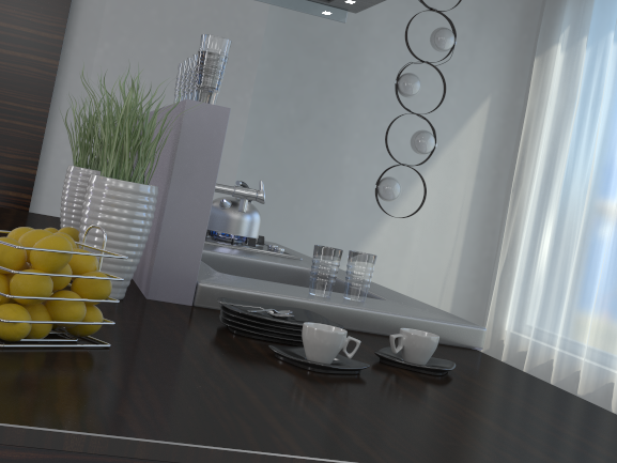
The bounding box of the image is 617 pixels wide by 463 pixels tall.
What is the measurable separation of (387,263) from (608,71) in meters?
2.05

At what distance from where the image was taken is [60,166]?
530 cm

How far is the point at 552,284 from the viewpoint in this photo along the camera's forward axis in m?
6.04

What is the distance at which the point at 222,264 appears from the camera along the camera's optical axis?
10.3ft

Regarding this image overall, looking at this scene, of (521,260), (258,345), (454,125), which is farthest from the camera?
(454,125)

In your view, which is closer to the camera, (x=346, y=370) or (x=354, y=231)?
(x=346, y=370)

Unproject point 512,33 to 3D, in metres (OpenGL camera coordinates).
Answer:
(1.51, 1.46, -6.91)

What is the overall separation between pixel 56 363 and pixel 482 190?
5907 millimetres

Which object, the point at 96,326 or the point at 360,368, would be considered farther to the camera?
the point at 360,368

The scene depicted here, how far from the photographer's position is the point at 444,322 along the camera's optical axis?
2287mm

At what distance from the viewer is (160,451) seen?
1.01 m

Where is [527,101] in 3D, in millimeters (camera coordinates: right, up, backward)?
(1599, 950, -6838)

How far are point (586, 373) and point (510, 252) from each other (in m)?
1.34

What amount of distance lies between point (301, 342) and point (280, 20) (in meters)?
4.91

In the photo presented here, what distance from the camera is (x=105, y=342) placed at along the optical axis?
1.47m

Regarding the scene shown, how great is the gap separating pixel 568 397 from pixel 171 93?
397 cm

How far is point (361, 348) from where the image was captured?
197 centimetres

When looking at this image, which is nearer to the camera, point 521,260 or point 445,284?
point 521,260

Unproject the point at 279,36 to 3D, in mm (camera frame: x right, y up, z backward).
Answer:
(-198, 1335, -6446)

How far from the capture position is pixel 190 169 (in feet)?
6.86

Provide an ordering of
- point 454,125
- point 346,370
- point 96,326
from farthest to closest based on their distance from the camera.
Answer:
point 454,125 > point 346,370 > point 96,326

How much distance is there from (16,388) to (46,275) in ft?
0.86

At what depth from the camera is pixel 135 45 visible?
17.6ft
